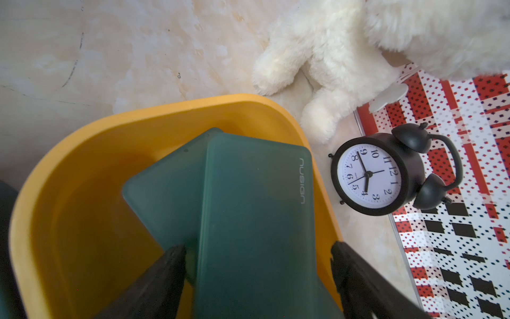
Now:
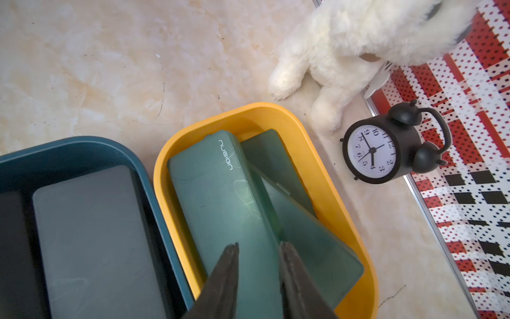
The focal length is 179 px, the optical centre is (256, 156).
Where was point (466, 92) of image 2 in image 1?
[457, 121]
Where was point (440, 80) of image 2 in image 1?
[432, 104]
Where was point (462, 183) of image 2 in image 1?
[435, 211]
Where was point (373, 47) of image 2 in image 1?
[430, 40]
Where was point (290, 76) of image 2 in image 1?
[283, 66]
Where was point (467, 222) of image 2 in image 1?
[432, 249]
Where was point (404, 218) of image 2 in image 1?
[382, 247]
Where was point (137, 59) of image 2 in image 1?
out of view
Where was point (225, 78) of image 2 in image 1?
[193, 50]
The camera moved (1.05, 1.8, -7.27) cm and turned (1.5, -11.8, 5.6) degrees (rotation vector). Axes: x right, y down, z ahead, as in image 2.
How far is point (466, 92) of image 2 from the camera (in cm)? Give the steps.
Same point in image 1: (457, 121)
Lens distortion: small
Corrected for the turn = (457, 121) rotated by (-1.5, 11.8, -5.6) degrees = (559, 87)
Disparity in x = 559 - 466 = 93 px
Pixels from centre = 559 - 256 = 303 px
Depth = (focal length * move right - pixels from centre * move ahead) / disparity = (179 * 1.05 - 303 * (-7.27)) / 93 = (187.95 - (-2202.81)) / 93 = 2390.76 / 93 = 25.7 cm
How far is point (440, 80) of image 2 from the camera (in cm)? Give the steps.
Same point in image 1: (432, 104)
Lens distortion: small
Corrected for the turn = (432, 104) rotated by (-1.5, 11.8, -5.6) degrees = (514, 72)
Disparity in x = 514 - 440 = 74 px
Pixels from centre = 514 - 256 = 258 px
Depth = (focal length * move right - pixels from centre * move ahead) / disparity = (179 * 1.05 - 258 * (-7.27)) / 74 = (187.95 - (-1875.66)) / 74 = 2063.61 / 74 = 27.9 cm
